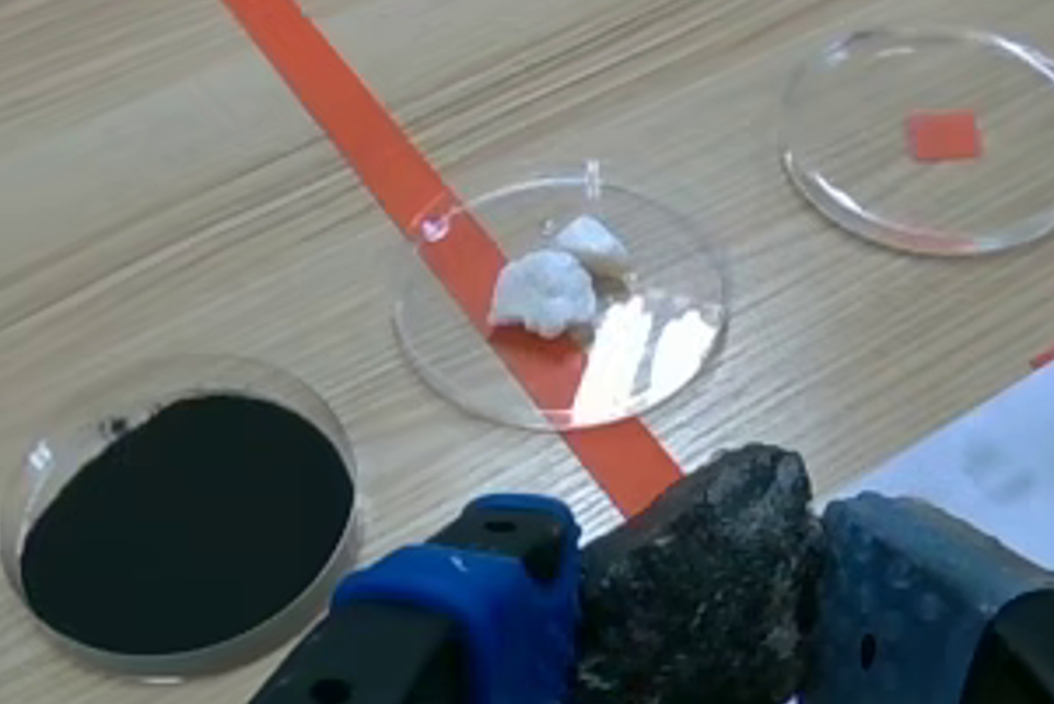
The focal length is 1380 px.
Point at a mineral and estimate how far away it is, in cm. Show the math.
Pixel: (709, 586)
Opposite edges: (582, 595), (813, 614)
Span in the image = sqrt((813 - 582)^2 + (614 - 595)^2) = 232 px
True span: about 2.4 cm
Distance = focal length * true span / span in the image = 1380 * 2.4 / 232 = 14.3 cm
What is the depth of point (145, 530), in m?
0.33
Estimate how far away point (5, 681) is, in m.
0.32
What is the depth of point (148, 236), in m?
0.39
